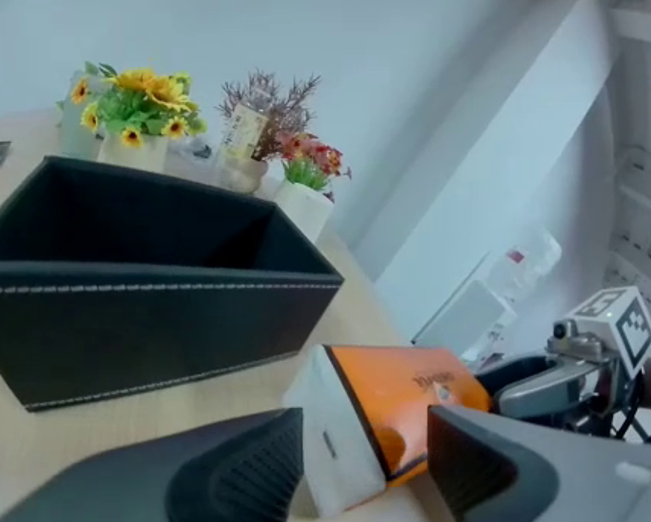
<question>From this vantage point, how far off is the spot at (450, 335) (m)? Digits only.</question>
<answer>1.253</answer>
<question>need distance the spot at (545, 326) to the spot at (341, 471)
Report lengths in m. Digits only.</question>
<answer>2.520</answer>
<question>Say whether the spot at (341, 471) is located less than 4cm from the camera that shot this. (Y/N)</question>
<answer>N</answer>
